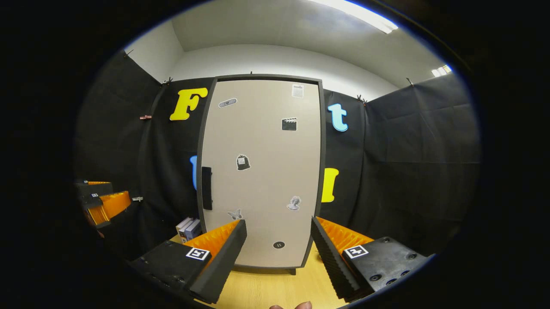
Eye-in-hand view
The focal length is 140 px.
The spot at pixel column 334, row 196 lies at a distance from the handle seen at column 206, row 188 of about 946 mm.
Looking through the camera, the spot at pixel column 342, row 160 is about 978 mm away.
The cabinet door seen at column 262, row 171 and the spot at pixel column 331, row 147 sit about 850 mm from each other.
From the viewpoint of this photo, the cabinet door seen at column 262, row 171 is 388 mm away.
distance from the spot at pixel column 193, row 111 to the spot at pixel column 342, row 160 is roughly 1214 mm
